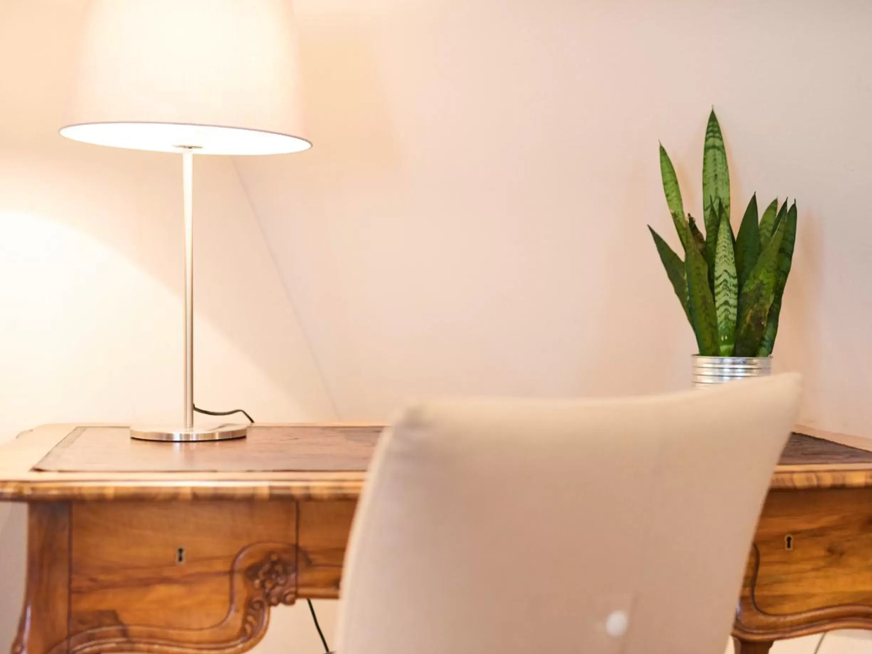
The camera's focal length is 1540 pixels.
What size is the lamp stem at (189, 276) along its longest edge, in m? ~0.368 metres.
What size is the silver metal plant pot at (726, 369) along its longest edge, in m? ~0.112 metres.
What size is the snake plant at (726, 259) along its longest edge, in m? ~0.345 metres.
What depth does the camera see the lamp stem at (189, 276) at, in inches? ~79.8 inches.
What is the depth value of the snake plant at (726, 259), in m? ~2.171 metres.
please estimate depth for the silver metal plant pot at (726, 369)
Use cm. ~214.6 centimetres.
